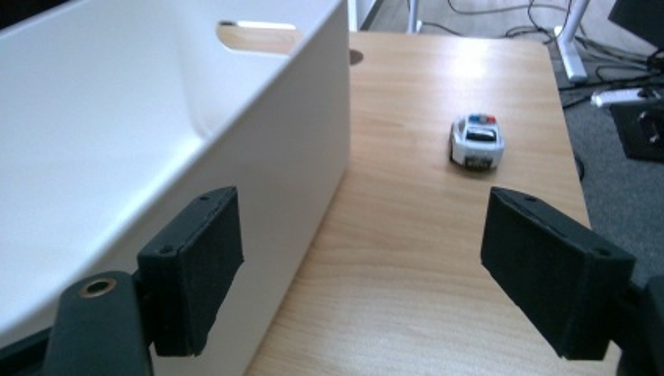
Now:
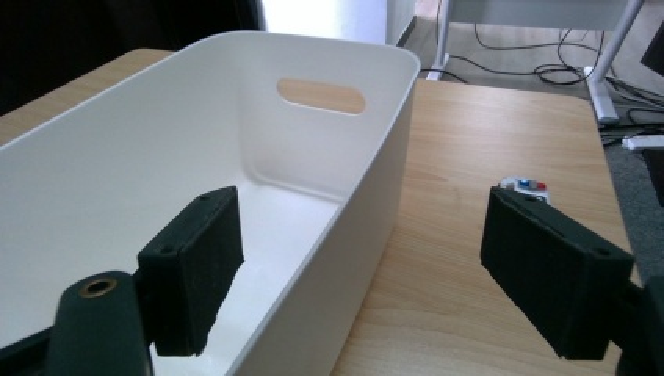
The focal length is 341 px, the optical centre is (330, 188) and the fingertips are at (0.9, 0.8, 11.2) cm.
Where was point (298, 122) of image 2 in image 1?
[243, 71]
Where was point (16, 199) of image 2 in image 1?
out of view
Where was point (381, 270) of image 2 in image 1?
[331, 213]
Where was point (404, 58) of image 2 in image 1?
out of view
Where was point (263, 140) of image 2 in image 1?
[209, 93]
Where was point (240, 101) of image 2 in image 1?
[180, 51]
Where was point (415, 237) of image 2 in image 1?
[368, 180]
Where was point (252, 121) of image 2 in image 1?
[196, 74]
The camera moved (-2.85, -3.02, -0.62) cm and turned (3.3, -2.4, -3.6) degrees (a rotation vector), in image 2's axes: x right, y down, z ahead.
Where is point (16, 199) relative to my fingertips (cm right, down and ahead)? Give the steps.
In image 1: out of view, so can't triangulate
Depth by eye ≈ 18.7 cm
Right of the camera ≈ -17.4 cm
Down from the camera ≈ 0.6 cm
Offset = (right, down, depth) - fingertips = (-17.4, 0.6, 18.7) - (0.9, 0.8, 11.2) = (-18.3, -0.2, 7.5) cm
Between the fingers? no
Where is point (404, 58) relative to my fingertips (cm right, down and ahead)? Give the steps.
In image 1: out of view, so can't triangulate
Depth by eye ≈ 24.6 cm
Right of the camera = (x - centre x) * depth / focal length = (404 - 330) * 24.6 / 341 = 5.3 cm
Down from the camera = (y - centre y) * depth / focal length = (58 - 188) * 24.6 / 341 = -9.4 cm
Offset = (right, down, depth) - fingertips = (5.3, -9.4, 24.6) - (0.9, 0.8, 11.2) = (4.4, -10.2, 13.4) cm
Between the fingers? no
